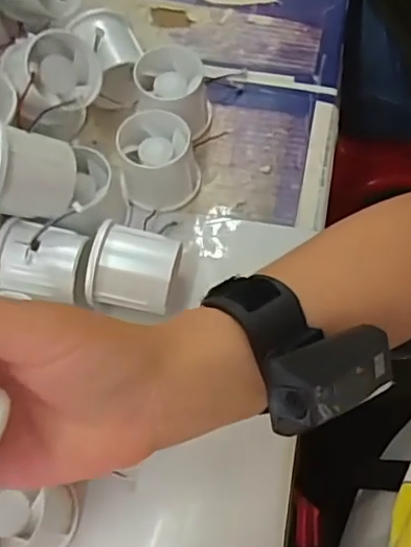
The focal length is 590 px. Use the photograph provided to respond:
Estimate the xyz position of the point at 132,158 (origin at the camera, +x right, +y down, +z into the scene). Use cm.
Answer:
(-5.0, -8.2, 42.9)

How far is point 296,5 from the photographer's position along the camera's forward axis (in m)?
0.525

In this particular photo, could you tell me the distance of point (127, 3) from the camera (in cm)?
54.1

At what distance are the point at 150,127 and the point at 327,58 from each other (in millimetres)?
180

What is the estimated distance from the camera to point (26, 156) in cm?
36.2

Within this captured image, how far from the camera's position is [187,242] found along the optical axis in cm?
43.4

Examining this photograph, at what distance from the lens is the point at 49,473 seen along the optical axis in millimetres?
244

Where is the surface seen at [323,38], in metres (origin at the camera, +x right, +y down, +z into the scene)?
(0.105, -0.205, 0.509)

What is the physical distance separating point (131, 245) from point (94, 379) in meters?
0.171

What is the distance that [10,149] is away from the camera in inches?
14.02

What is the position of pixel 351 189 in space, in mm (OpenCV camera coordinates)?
(234, -132, 907)

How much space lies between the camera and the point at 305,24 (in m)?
0.516

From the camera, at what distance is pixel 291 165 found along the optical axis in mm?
456

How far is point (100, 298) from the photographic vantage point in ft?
1.246
